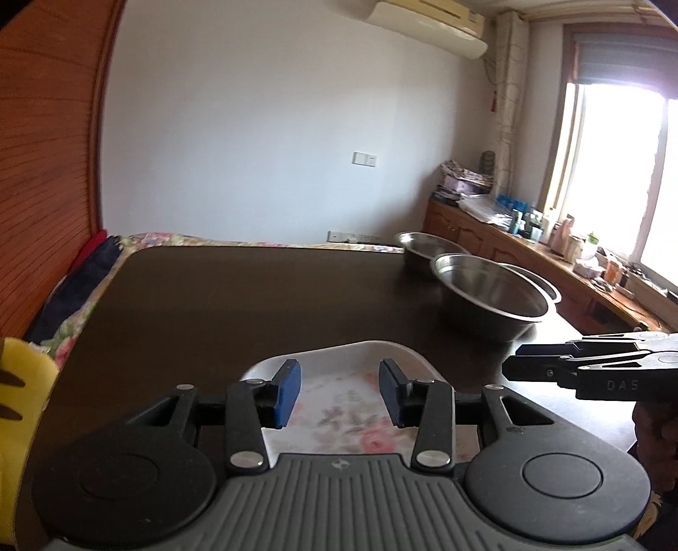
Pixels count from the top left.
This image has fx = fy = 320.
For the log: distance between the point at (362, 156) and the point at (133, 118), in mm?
1660
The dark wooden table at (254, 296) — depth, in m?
0.352
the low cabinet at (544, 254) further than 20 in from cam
yes
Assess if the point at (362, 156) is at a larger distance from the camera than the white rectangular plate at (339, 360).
yes
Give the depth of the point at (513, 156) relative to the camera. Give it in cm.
186.4
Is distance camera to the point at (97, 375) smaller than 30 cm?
yes
